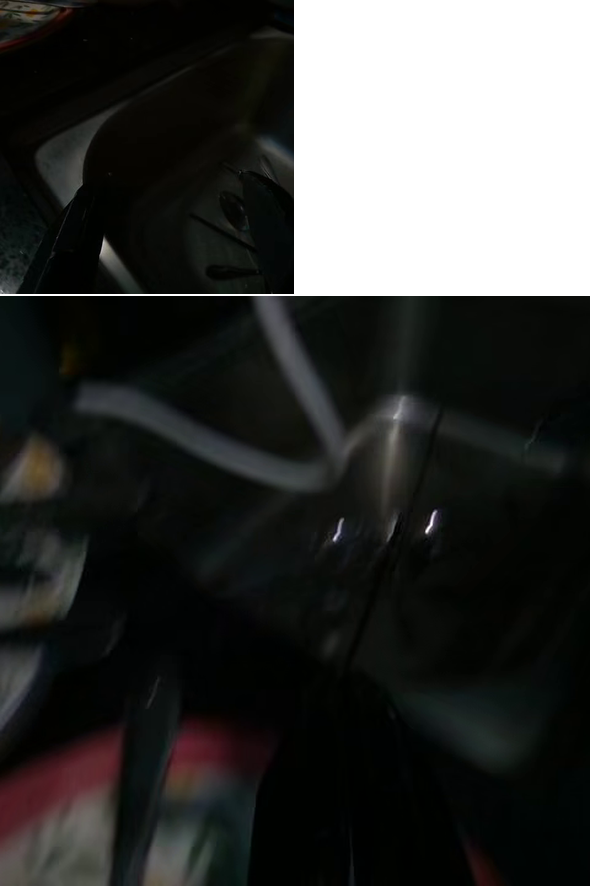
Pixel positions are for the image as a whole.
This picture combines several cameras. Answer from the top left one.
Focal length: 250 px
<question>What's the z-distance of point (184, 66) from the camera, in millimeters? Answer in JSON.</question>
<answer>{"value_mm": 261}</answer>
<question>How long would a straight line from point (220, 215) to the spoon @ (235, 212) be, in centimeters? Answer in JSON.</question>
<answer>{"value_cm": 2.3}</answer>
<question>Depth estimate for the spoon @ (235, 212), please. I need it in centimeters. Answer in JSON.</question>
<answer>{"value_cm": 35.6}</answer>
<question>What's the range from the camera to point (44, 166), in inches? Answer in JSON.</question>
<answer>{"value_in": 7.1}</answer>
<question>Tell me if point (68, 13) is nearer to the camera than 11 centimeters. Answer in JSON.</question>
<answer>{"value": false}</answer>
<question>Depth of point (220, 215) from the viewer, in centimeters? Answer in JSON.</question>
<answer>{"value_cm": 35.3}</answer>
